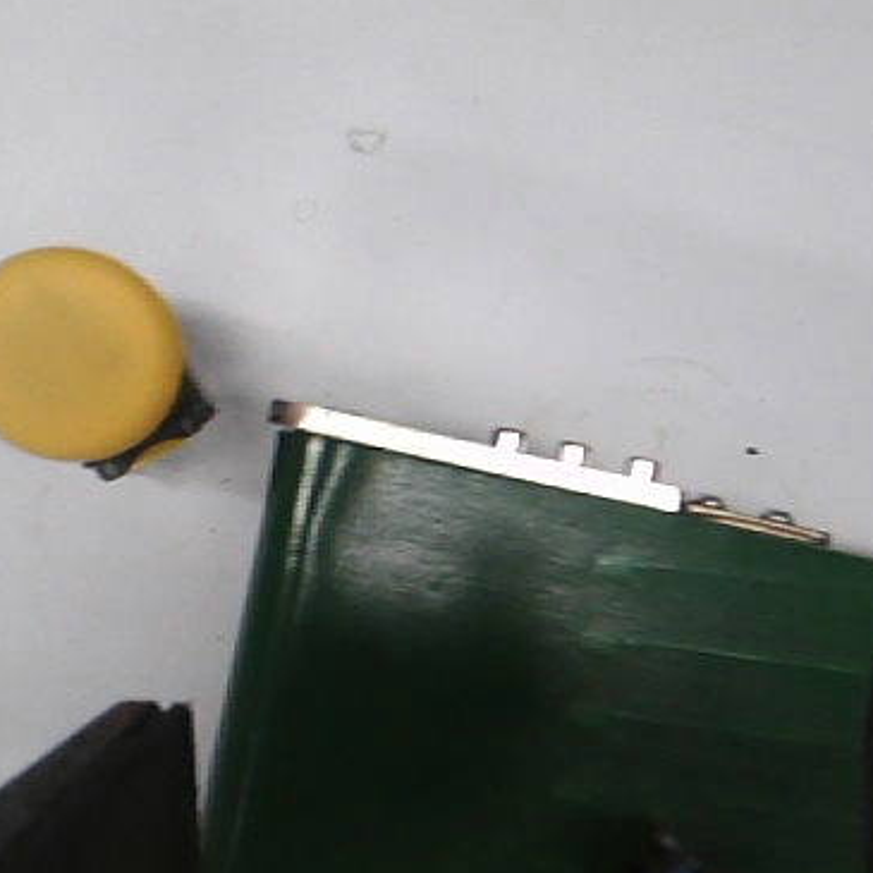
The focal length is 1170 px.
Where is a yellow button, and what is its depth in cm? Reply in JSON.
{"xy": [65, 340], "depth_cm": 20.9}
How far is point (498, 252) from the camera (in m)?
0.296
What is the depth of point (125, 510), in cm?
28.1
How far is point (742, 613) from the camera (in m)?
0.238
